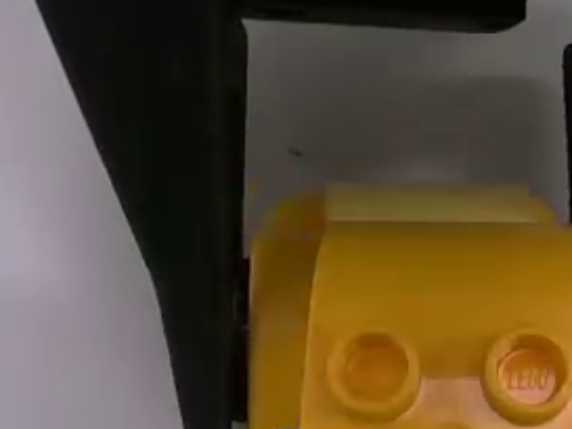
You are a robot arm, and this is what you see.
Input: Which is farther away in this picture, the surface at column 185, row 273 or the surface at column 363, row 365? Answer in a sentence.
Output: The surface at column 185, row 273, it's more distant.
Input: Calculate the distance from the four-studded yellow top block at column 451, row 388 to the surface at column 267, row 126. Answer in a sentence.
Output: I get 97 millimeters.
Input: Would you say the surface at column 179, row 312 or the four-studded yellow top block at column 451, row 388 is farther from the camera? Answer in a sentence.
Output: The surface at column 179, row 312 is the farther one.
